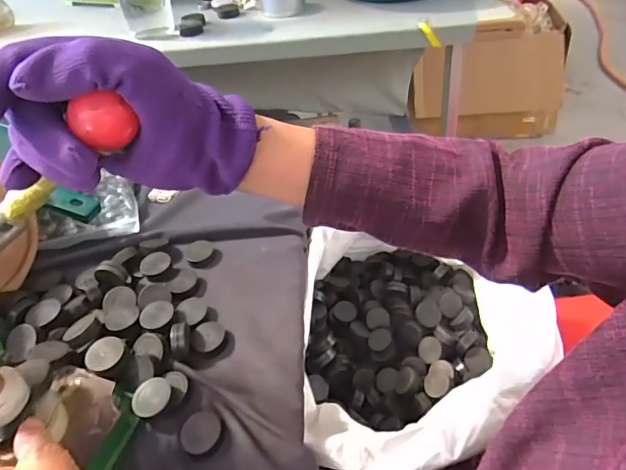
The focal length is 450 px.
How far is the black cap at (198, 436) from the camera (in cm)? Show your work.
Edges: (200, 410), (200, 456)
Physical span ≈ 3.8 cm
Apparent span = 456 - 410 = 46 px
Depth = focal length × physical span / apparent span = 450 × 3.8 / 46 = 37.2 cm
